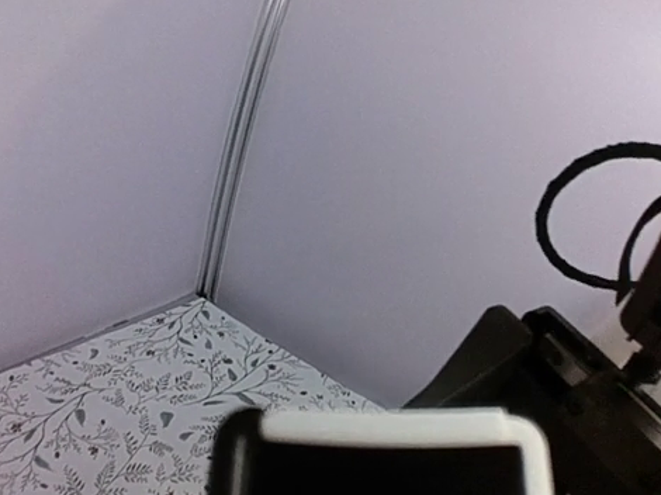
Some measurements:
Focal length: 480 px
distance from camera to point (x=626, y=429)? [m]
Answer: 0.130 metres
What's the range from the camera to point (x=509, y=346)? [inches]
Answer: 6.0 inches
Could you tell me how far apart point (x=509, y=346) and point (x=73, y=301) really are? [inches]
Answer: 27.1 inches
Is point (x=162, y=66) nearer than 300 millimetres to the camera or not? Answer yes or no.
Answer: no
